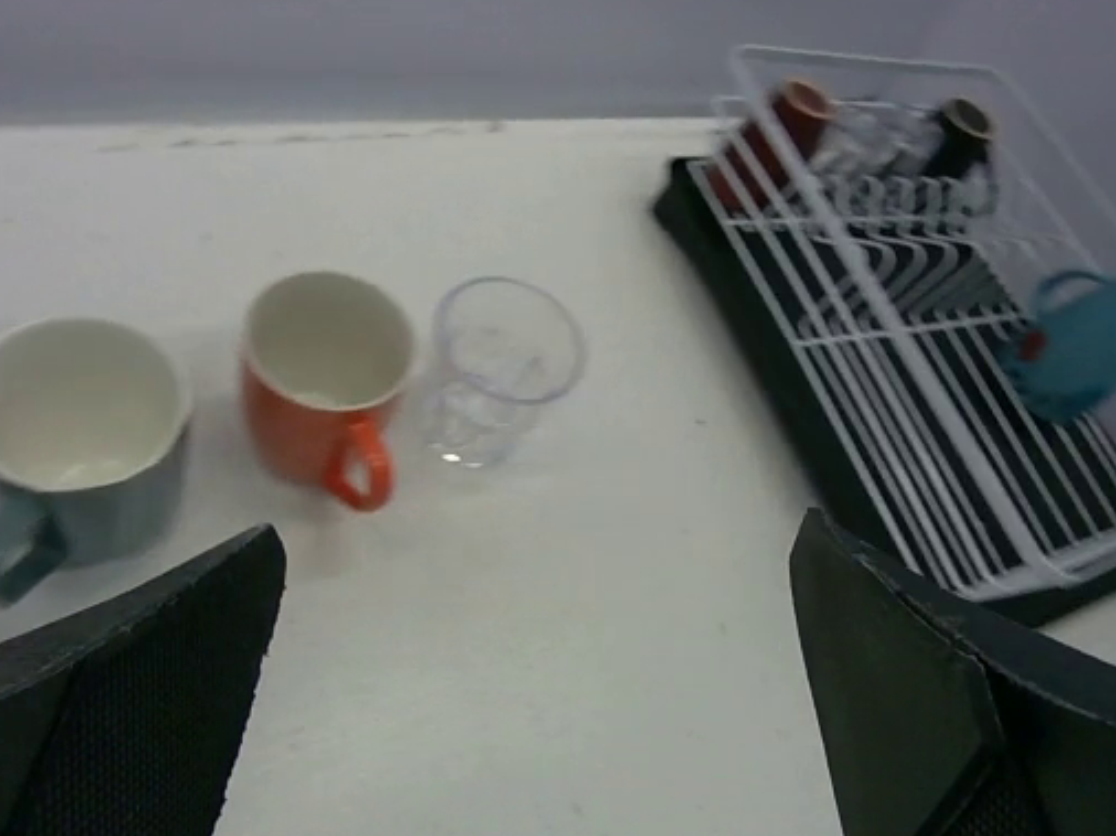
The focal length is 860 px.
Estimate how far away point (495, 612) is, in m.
0.479
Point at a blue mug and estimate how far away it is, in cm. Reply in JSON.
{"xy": [1090, 343], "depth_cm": 61.2}
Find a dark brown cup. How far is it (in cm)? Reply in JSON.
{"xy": [801, 106], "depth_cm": 58.1}
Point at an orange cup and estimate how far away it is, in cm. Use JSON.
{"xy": [331, 343], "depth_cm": 43.5}
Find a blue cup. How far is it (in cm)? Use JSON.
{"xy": [76, 413], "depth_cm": 34.8}
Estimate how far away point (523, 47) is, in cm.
66.5
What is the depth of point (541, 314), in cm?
49.2
